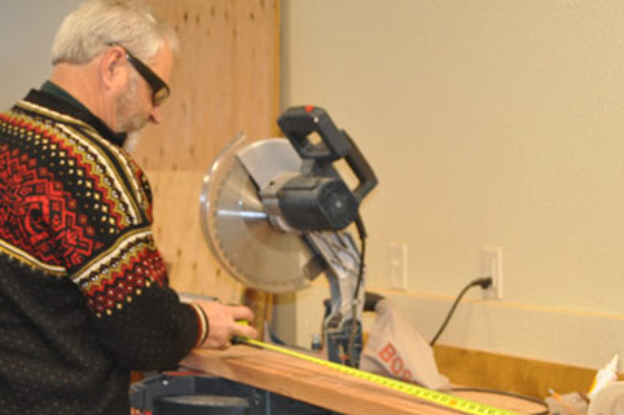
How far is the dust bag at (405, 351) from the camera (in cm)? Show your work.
Edge pixels: (359, 361), (450, 386)
True span ≈ 20.6 cm
Apparent span = √((450 − 359)² + (386 − 361)²) = 94 px
Focal length ≈ 1030 px
Depth = focal length × true span / apparent span = 1030 × 20.6 / 94 = 225.7 cm
